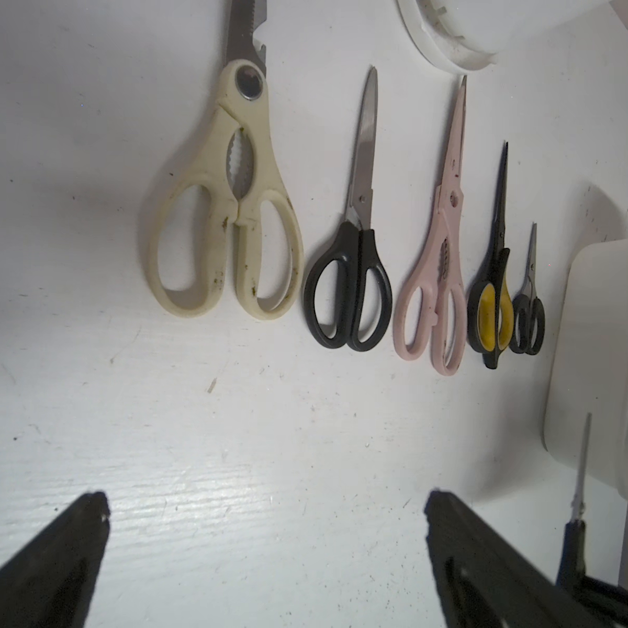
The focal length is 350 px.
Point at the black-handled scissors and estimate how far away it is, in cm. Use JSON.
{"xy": [530, 315], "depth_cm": 33.3}
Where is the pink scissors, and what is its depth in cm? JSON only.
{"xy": [436, 280], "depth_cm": 26.0}
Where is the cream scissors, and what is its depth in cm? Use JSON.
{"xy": [240, 103], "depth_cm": 17.4}
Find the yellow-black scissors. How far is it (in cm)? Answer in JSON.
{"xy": [489, 302], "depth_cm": 29.2}
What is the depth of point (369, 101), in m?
0.226
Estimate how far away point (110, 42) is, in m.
0.154
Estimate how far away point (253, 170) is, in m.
0.183
